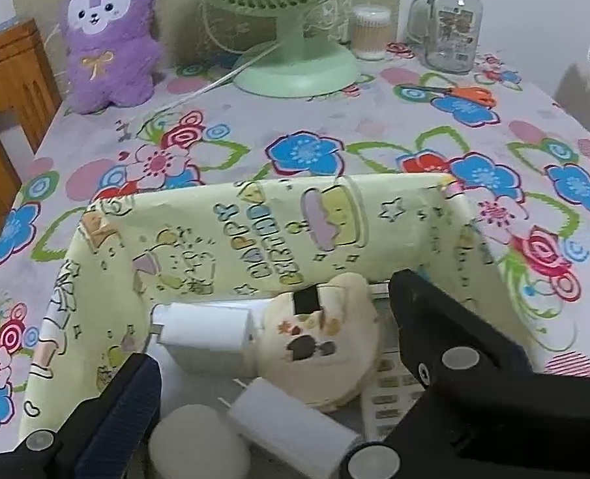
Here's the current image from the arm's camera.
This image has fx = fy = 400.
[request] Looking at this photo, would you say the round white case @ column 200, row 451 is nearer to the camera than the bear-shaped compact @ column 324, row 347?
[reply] Yes
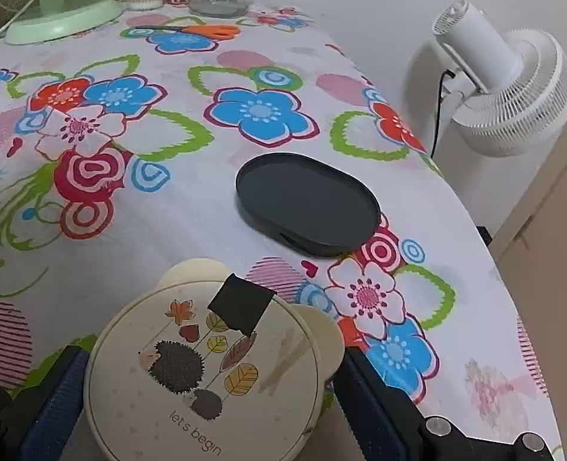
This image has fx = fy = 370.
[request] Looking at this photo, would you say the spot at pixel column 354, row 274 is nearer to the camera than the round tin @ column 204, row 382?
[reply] No
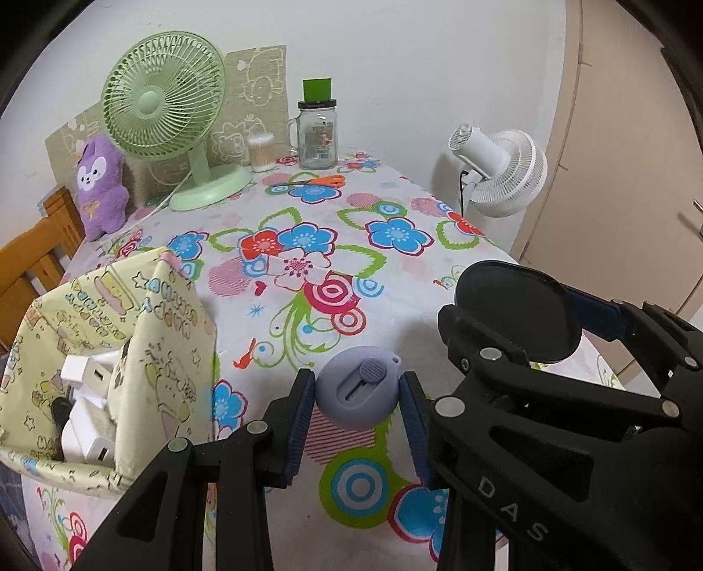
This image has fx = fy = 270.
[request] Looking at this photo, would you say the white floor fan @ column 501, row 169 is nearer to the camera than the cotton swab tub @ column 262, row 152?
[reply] No
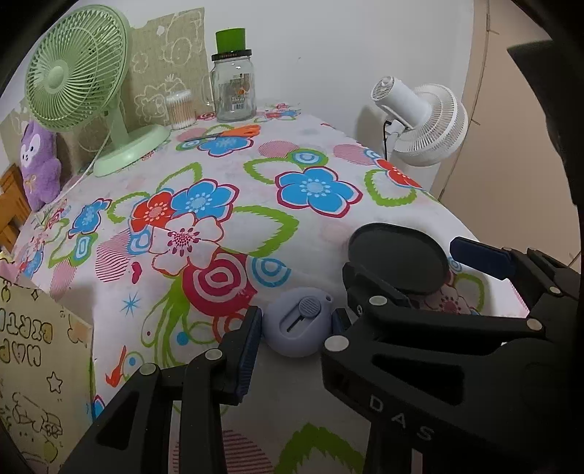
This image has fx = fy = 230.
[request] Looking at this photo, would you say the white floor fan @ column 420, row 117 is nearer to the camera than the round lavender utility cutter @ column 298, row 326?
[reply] No
